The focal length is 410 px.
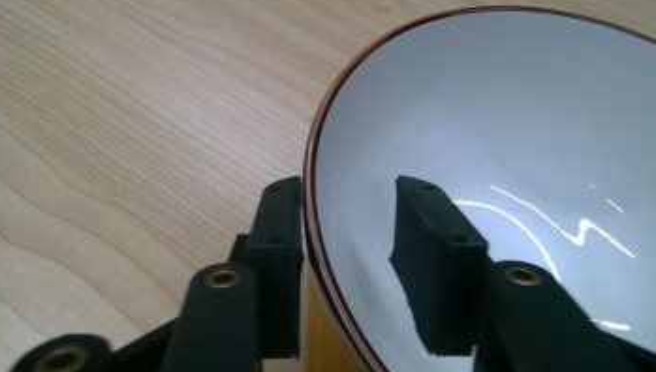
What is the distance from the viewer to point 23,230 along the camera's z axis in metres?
0.141

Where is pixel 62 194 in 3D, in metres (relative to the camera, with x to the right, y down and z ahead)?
(-0.099, 0.003, 0.149)

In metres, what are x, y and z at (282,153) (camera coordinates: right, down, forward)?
(-0.018, -0.013, 0.165)

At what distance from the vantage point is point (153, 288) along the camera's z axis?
0.135 metres

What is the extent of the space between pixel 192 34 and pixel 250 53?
1.21 inches

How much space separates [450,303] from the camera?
0.239 feet

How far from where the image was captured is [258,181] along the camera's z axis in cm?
15.8

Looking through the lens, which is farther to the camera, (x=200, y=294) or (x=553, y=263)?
(x=553, y=263)

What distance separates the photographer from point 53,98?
0.169 meters

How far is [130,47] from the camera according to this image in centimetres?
18.6

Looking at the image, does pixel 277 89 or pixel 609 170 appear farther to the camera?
pixel 277 89

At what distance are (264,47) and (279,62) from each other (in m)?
0.012

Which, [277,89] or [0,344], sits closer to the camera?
[0,344]

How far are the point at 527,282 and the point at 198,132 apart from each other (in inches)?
5.36

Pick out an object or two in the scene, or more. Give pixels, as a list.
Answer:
- white bowl (521,162)

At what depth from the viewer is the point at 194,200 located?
0.498 ft

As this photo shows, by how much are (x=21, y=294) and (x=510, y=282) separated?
0.481 feet

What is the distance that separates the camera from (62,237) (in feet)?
0.463
